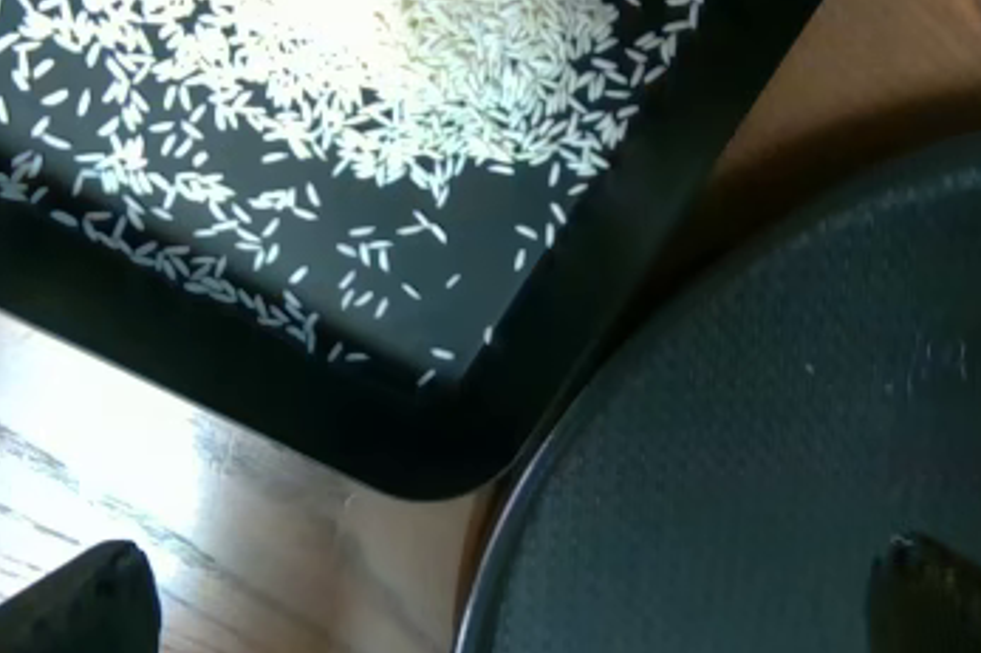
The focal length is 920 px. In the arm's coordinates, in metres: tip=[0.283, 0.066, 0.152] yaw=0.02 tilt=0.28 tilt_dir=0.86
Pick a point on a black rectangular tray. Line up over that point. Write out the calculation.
Black rectangular tray: at (425, 442)
Spot straight below the gripper: (399, 241)
Gap right in the picture ~ 0.005 m
Gap up in the picture ~ -0.053 m
Picture right, in the arm's axes = (cos(yaw), sin(yaw)) = (cos(0.02), sin(0.02)) = (1.000, 0.020)
Picture up, in the arm's axes = (-sin(yaw), cos(yaw)) = (-0.020, 1.000)
Move = gap right * picture right + gap up * picture up = 0.005 * (1.000, 0.020) + (-0.053) * (-0.020, 1.000) = (0.006, -0.053) m
Target = tip + move = (0.283, 0.066) + (0.006, -0.053) = (0.289, 0.013) m
Length of the move = sqrt(0.006**2 + (-0.053)**2) = 0.053 m
Lined up to begin with (within 0.02 m)? 0.053 >= 0.02, so no
